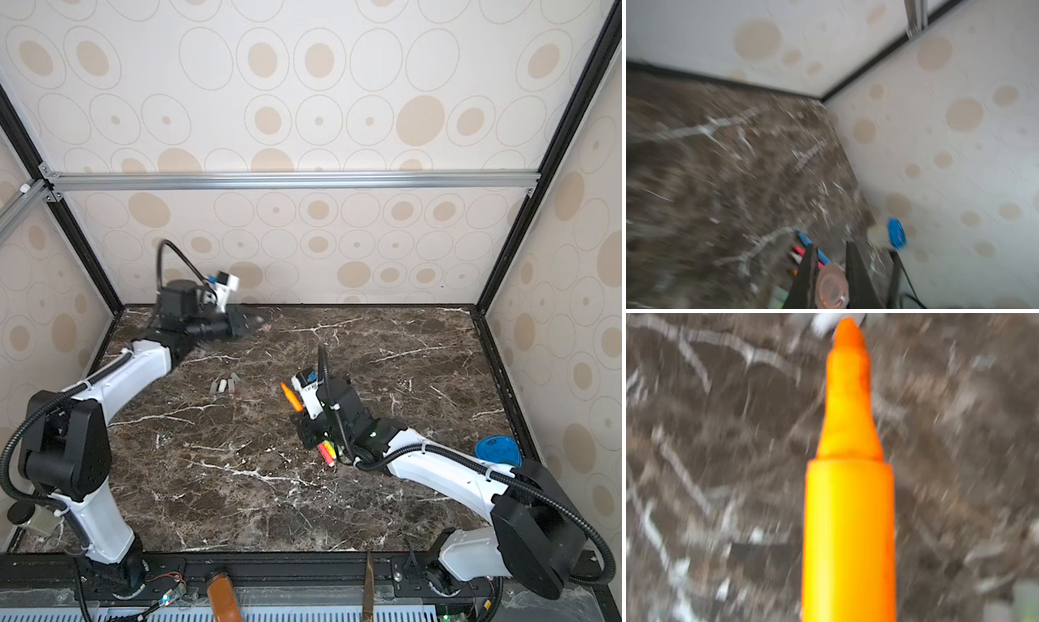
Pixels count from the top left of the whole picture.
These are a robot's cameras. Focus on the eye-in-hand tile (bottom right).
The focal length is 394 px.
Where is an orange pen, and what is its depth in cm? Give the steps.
Pixel: (846, 572)
Opposite edges: (802, 565), (895, 565)
Size in pixels = 895 - 802 = 93 px
Physical size ~ 1.5 cm
Distance = focal length * physical size / size in pixels = 394 * 1.5 / 93 = 6.4 cm
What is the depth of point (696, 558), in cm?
28.0
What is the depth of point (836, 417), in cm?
6.9
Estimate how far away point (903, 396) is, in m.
0.29
